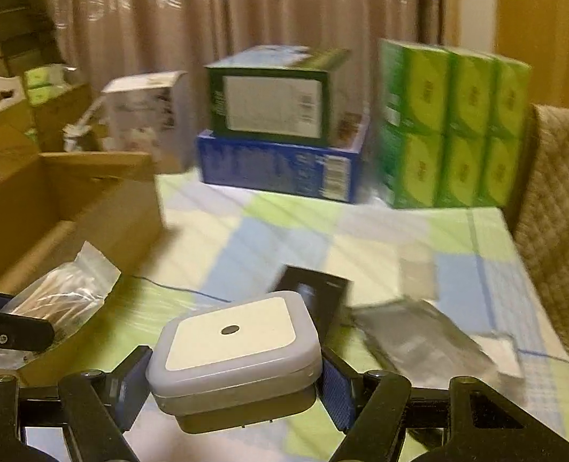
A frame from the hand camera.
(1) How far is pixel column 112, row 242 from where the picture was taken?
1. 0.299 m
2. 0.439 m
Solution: 2
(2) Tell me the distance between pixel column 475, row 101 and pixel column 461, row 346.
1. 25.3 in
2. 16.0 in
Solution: 2
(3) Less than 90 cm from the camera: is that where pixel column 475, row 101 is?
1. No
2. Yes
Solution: 2
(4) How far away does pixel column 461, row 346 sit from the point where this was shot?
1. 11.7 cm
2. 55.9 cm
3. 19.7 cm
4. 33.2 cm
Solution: 4
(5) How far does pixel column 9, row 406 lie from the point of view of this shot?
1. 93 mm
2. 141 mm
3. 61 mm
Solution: 3
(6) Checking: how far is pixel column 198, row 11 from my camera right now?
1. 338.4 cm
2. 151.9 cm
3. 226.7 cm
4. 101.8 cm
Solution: 2
